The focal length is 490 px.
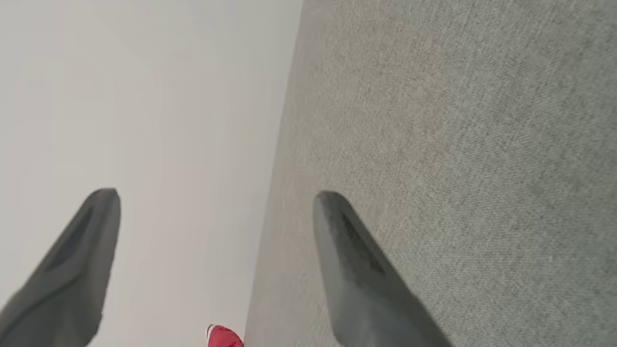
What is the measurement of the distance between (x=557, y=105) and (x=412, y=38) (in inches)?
3.14

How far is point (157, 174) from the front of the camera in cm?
68.3

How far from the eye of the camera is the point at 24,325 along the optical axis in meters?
0.074

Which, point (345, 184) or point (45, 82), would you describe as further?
point (45, 82)

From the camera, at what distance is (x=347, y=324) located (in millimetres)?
84

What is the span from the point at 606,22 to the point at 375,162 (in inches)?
5.01

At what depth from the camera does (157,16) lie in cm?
57.2

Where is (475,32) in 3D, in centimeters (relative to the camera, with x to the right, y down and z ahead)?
(5.9, -5.1, 18.7)

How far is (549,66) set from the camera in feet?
0.526

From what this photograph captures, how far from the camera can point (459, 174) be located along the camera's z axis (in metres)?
0.199

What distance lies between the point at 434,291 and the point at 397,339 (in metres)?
0.150

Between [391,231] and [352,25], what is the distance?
116mm

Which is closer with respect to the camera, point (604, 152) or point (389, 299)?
point (389, 299)

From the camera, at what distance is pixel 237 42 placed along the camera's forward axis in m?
0.619

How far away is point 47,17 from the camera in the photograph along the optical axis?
534 mm

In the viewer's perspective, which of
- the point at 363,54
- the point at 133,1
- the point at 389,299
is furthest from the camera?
the point at 133,1

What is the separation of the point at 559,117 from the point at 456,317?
0.286 ft

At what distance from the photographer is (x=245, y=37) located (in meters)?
0.618

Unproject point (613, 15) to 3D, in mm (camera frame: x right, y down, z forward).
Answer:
(79, -42, 141)

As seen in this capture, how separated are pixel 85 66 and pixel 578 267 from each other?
1.884 feet

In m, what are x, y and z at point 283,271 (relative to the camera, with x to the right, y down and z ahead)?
(-0.022, 0.080, 0.420)

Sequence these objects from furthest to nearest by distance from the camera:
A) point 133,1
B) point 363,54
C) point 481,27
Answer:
point 133,1
point 363,54
point 481,27

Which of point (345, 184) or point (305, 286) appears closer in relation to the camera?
point (345, 184)
